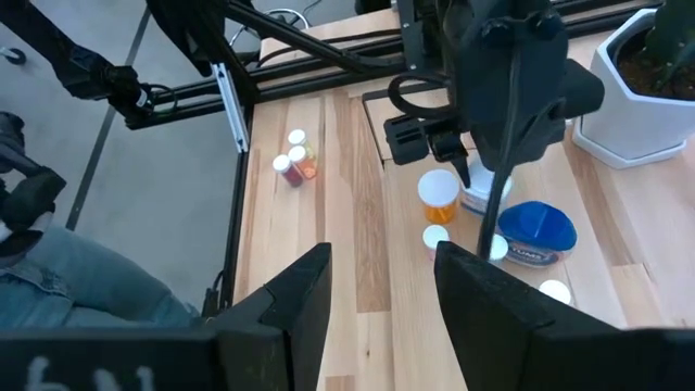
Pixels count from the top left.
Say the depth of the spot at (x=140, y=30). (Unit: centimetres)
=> I'd estimate 236.8 centimetres.
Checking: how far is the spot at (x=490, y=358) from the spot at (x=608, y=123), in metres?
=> About 0.461 metres apart.
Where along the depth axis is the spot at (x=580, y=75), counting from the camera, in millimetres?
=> The spot at (x=580, y=75) sits about 297 millimetres away.
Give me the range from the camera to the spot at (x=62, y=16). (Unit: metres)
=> Roughly 2.710 metres from the viewpoint.
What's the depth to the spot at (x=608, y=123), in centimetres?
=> The spot at (x=608, y=123) sits about 41.9 centimetres away.
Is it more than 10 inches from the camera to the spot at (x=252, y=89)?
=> yes
